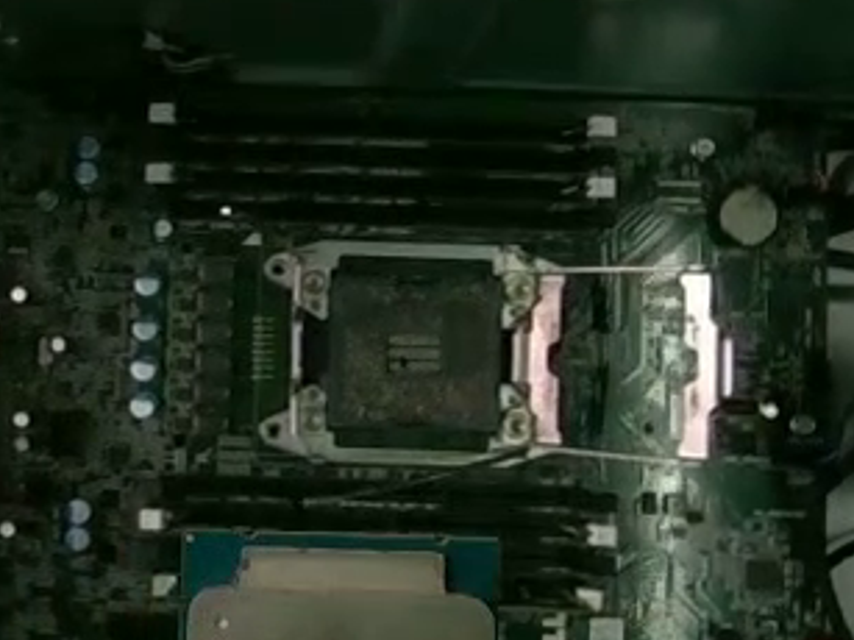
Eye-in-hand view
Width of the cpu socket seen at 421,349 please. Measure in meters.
Somewhere near 0.088 m.
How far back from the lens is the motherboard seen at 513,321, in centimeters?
Depth: 37.6 cm.
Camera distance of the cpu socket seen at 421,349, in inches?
That's 14.9 in.
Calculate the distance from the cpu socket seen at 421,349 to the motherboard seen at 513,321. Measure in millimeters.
Best guess: 33 mm.
